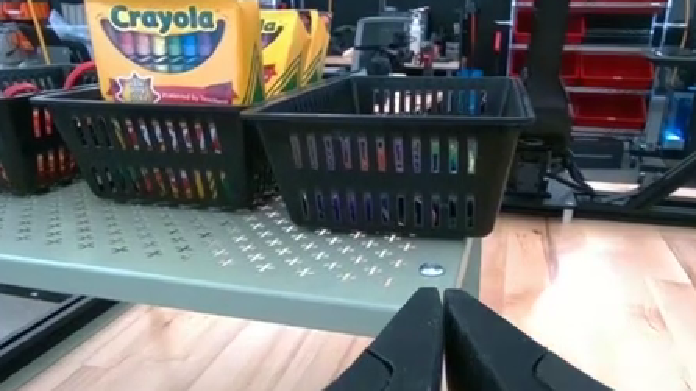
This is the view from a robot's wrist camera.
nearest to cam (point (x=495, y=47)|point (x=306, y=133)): Point (x=306, y=133).
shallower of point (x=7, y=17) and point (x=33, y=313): Point (x=33, y=313).
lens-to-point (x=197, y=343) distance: 0.412 m.
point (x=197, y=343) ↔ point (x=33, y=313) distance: 0.137 m.
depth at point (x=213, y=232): 0.228 m.
